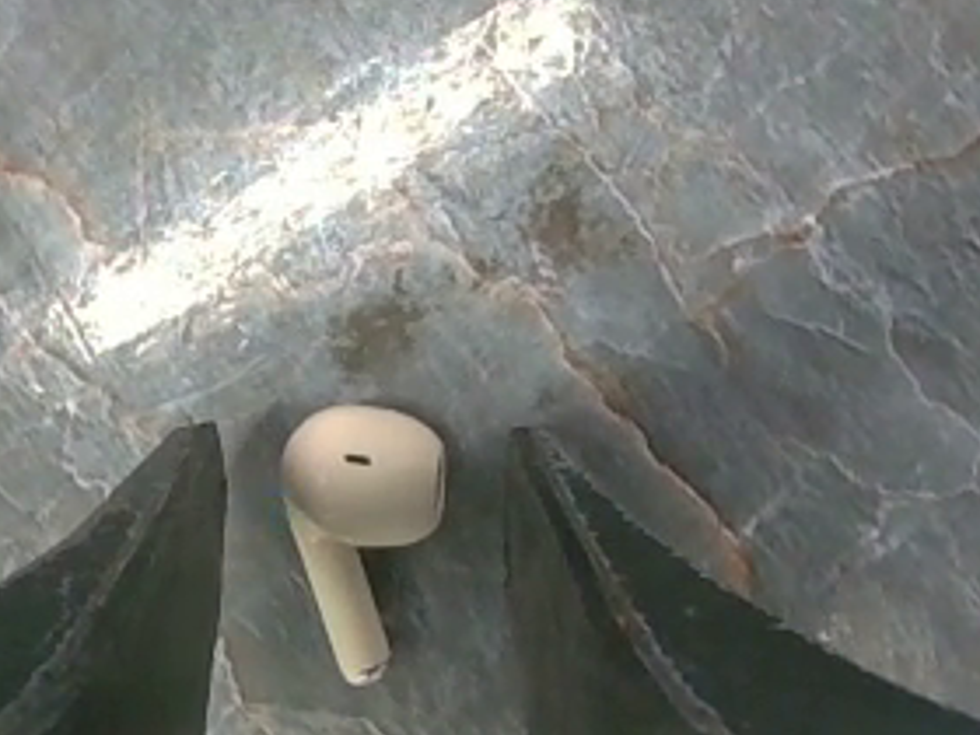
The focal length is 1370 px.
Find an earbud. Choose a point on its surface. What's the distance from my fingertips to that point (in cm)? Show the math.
Where the fingertips would meet: at (364, 467), depth ≈ 14.9 cm
Earbud: at (362, 467), depth ≈ 14.5 cm
Forward = object depth - fingertip depth = 14.5 - 14.9 = -0.4 cm
Right of the fingertips ≈ 0.0 cm
Down from the fingertips ≈ -0.1 cm
Distance = sqrt(forward^2 + right^2 + down^2) = sqrt((-0.4)^2 + 0.0^2 + (-0.1)^2) = 0.4 cm
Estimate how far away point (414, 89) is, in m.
0.15
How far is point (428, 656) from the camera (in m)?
0.16
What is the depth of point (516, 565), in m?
0.13
